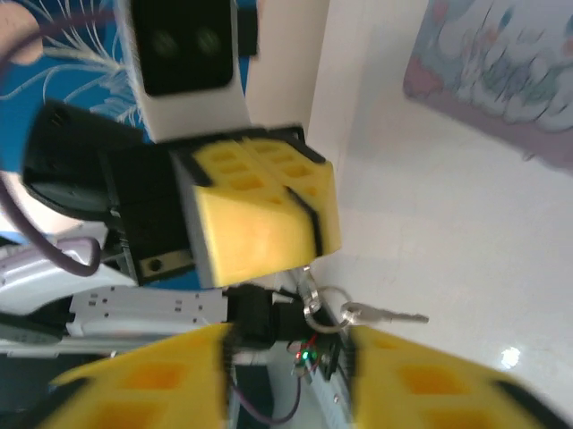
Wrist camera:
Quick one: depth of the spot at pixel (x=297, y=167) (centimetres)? 12.7 cm
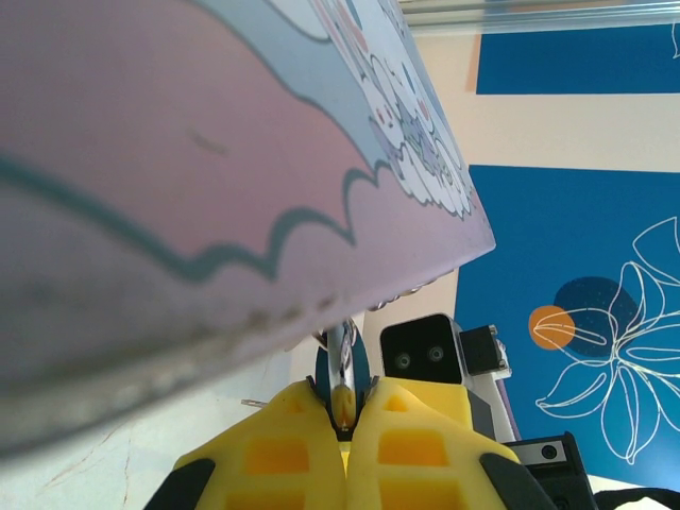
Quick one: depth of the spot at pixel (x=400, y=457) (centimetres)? 7.0 cm
